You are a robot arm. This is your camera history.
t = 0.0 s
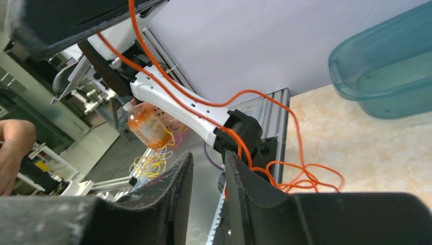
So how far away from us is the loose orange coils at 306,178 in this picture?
Looks like 40.3 centimeters.
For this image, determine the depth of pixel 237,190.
It's 8.1 centimeters away.
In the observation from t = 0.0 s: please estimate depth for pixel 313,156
The camera is 43.0 centimeters from pixel 313,156.
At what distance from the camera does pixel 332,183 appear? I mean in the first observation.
Depth: 36.6 centimeters.
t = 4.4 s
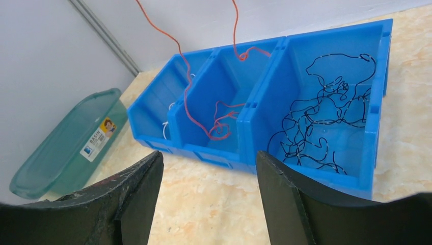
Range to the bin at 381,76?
Depth: 25.0 centimeters.
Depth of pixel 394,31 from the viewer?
Maybe 44.0 centimeters.
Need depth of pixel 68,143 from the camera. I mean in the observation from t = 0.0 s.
481.1 centimeters from the camera.
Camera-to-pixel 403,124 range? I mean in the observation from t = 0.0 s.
I'd estimate 37.1 centimeters.
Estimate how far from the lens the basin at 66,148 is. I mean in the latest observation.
The camera is 71.8 centimeters from the basin at 66,148.
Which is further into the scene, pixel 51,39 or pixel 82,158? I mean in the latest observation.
Farther: pixel 51,39
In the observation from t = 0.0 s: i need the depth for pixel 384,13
47.6 centimeters.
